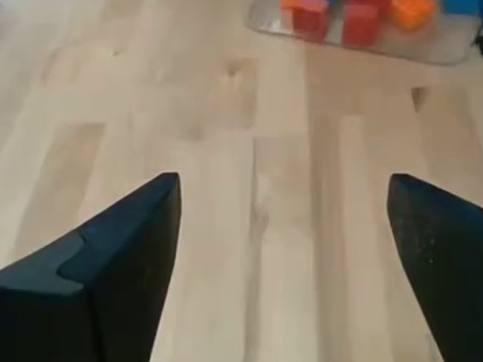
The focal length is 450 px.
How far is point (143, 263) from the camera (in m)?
0.081
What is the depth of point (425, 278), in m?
0.088
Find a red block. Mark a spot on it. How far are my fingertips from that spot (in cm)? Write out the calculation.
Where the fingertips would meet: pixel (283, 200), depth ≈ 11.0 cm
Red block: pixel (310, 8), depth ≈ 45.1 cm
Ahead = object depth - fingertip depth = 45.1 - 11.0 = 34.1 cm
Right of the fingertips ≈ 5.9 cm
Down from the fingertips ≈ -13.4 cm
Distance = √(ahead² + right² + down²) = √(34.1² + 5.9² + (-13.4)²) = 37.1 cm
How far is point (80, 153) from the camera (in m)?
0.400
